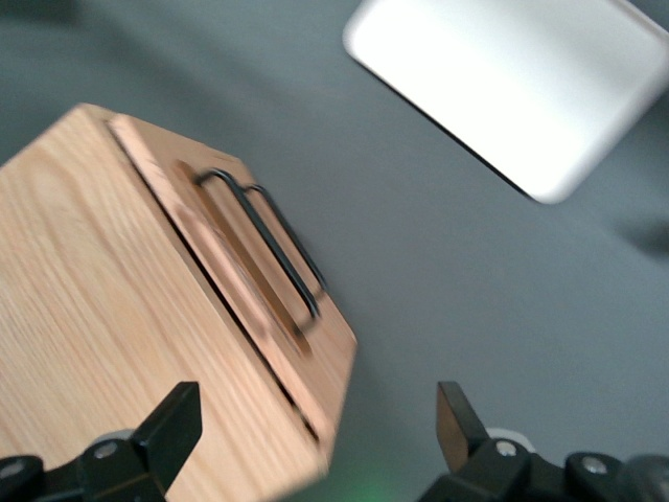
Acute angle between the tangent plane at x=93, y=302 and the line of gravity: 86°
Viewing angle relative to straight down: 9°
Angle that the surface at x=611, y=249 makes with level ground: 0°
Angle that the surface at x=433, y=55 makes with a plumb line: 90°
